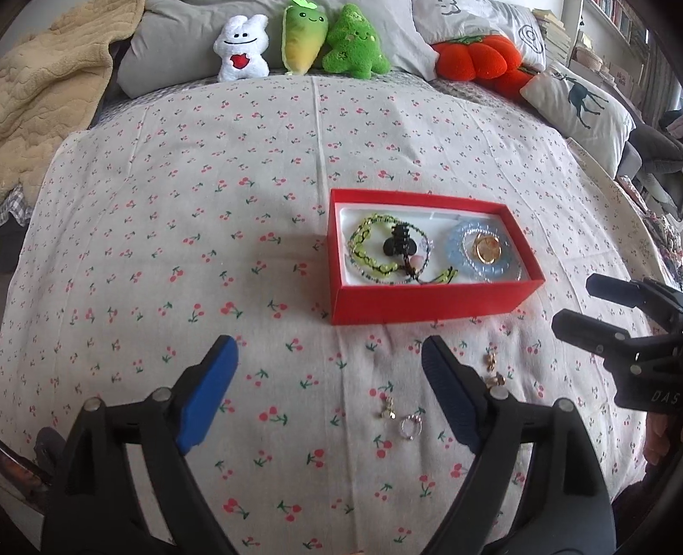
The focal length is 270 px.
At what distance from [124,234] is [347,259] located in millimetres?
247

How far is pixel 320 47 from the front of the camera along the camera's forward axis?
16.92 inches

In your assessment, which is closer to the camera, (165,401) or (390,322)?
(165,401)

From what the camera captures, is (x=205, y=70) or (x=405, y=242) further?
(x=205, y=70)

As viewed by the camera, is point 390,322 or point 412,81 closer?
point 390,322

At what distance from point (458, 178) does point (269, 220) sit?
24.7 cm

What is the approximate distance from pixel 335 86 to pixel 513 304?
40.8cm

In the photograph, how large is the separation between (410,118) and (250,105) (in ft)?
0.814

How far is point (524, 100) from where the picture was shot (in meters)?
0.551

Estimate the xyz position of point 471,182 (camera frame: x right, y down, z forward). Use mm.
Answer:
(178, -126, 315)

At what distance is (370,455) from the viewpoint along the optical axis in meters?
0.149

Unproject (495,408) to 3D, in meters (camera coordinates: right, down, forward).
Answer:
(0.047, 0.040, 0.065)

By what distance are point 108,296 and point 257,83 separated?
1.273ft

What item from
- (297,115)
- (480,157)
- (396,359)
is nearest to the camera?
(396,359)

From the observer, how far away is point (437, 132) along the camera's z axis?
1.188ft

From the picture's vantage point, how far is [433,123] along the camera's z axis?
1.198ft

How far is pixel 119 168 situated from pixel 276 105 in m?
0.270

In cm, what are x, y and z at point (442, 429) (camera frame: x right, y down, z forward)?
(7.5, 11.1, 16.3)

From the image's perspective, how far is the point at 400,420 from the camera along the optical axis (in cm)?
16.6

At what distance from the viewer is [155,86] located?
1.408 ft

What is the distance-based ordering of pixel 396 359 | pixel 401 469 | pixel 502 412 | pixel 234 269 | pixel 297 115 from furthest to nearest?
1. pixel 297 115
2. pixel 234 269
3. pixel 396 359
4. pixel 401 469
5. pixel 502 412

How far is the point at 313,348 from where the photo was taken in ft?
0.609

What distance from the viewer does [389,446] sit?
0.154 metres
